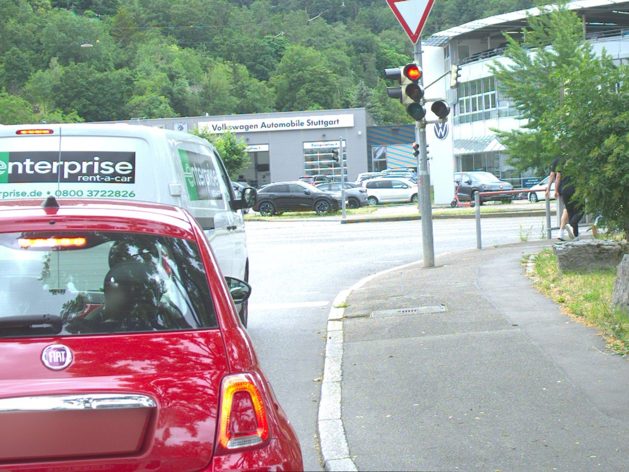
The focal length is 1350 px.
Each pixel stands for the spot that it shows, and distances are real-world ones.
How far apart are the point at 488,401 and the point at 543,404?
1.18ft

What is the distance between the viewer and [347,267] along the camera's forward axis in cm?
2142

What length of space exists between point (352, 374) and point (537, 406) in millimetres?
2058

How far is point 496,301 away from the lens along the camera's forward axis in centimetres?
1416

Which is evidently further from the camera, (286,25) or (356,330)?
(286,25)

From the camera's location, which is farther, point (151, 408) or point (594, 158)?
point (594, 158)

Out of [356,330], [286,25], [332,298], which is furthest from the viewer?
[286,25]

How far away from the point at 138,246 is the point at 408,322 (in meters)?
8.51

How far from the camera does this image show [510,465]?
690 centimetres

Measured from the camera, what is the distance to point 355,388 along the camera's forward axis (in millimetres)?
9555

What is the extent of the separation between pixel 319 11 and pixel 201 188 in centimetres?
2782

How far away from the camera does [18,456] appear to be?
4.04 meters

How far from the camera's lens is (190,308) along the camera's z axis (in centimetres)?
461

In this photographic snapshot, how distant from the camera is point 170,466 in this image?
4122 millimetres

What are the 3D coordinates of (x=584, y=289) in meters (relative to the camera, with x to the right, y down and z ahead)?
(2.91, 0.57, 14.52)

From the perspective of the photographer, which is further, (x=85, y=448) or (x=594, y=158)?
(x=594, y=158)

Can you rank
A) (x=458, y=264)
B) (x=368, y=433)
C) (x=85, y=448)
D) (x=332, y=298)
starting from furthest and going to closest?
(x=458, y=264) > (x=332, y=298) > (x=368, y=433) > (x=85, y=448)

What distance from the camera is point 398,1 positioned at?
775 inches

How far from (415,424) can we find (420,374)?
1816 millimetres

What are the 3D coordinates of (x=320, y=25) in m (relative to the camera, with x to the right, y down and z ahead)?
(0.18, -5.69, 36.71)

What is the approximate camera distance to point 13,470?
3.90m

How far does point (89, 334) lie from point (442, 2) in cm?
1435

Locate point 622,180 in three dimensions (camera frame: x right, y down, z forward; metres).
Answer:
(4.14, -0.74, 18.05)
